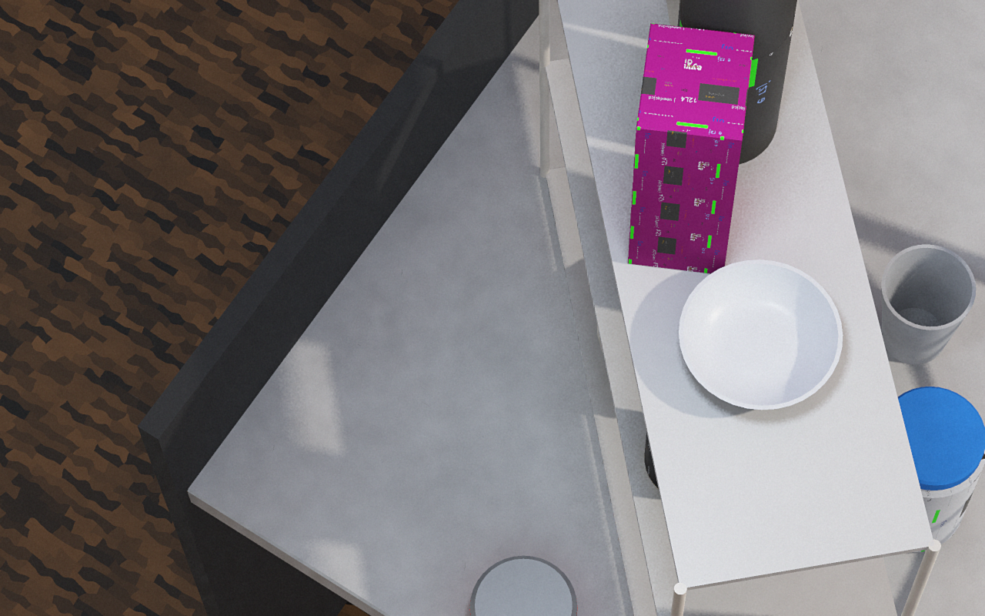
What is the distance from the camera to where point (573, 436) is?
226.0 centimetres

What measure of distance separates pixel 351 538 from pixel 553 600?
0.589ft

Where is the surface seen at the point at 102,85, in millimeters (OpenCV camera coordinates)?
(-452, -257, 3181)

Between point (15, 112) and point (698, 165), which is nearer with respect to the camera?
point (698, 165)

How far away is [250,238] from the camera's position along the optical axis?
3.10 metres

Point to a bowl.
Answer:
(760,334)

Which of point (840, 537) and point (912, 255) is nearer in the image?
point (840, 537)

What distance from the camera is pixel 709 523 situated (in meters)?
1.82

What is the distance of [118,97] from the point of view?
3.17 meters

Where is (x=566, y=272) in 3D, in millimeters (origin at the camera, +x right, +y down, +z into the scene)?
(63, -30, 2313)

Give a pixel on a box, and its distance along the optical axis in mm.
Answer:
(688, 147), 1729 mm

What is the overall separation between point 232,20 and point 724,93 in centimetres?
157.0

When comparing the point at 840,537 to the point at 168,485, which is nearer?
the point at 840,537

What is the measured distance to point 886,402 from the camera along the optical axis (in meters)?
1.85

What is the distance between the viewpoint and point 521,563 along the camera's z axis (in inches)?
85.77

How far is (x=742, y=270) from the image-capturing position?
73.70 inches

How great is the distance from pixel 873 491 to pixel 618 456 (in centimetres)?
44.4

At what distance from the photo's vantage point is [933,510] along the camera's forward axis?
211.8 cm

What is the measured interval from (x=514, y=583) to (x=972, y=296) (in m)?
0.43
